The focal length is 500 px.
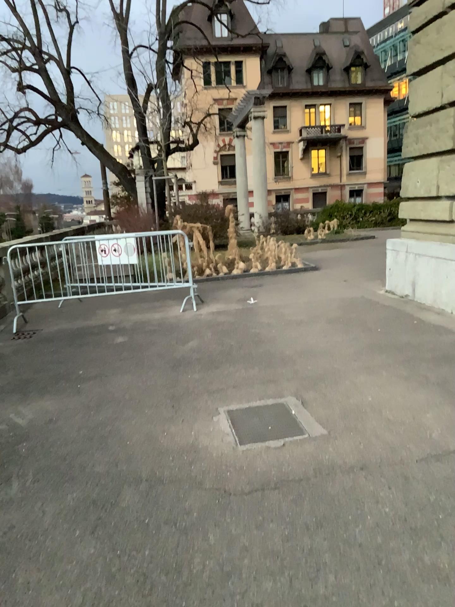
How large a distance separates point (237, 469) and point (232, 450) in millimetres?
220

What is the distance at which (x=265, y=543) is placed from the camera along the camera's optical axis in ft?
7.00

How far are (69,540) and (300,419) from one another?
1.60 m

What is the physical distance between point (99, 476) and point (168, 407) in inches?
37.4

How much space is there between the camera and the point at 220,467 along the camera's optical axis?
2.79 metres

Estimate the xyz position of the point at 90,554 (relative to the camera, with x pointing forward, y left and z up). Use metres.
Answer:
(2.17, 0.59, -1.11)

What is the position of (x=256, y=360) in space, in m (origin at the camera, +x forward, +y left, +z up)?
(4.61, -0.27, -0.58)

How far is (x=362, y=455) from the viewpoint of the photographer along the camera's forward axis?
277 centimetres

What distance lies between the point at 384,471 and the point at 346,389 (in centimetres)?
118

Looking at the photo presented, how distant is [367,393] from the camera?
360cm

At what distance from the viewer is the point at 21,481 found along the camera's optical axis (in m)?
2.85

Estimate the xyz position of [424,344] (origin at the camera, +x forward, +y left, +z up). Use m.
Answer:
(4.62, -1.81, -0.43)

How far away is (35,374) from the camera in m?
4.77

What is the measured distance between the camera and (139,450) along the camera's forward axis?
308 cm

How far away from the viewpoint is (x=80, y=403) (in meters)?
3.94

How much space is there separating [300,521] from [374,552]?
349 mm

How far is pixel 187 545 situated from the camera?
2160 millimetres
